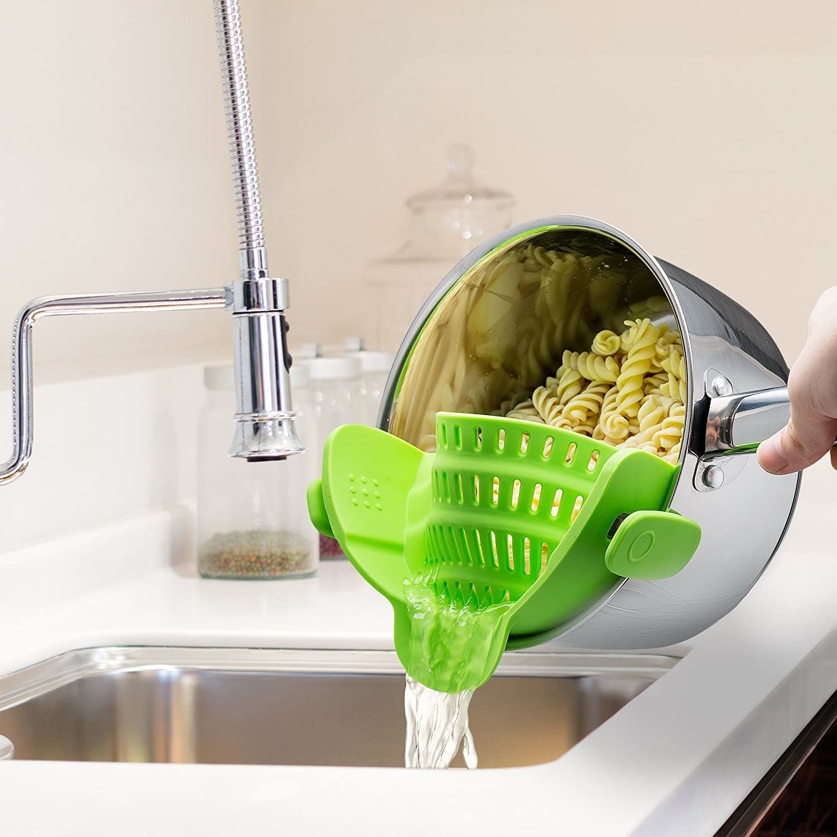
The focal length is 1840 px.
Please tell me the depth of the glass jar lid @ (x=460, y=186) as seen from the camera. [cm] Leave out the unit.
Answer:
155
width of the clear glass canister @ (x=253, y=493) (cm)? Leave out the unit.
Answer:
7
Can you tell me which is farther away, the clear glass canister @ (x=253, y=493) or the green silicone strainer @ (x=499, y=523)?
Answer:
clear glass canister
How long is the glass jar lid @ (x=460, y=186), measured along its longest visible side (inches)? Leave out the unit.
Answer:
3
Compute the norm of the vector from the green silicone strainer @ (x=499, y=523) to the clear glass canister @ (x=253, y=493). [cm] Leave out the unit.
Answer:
38
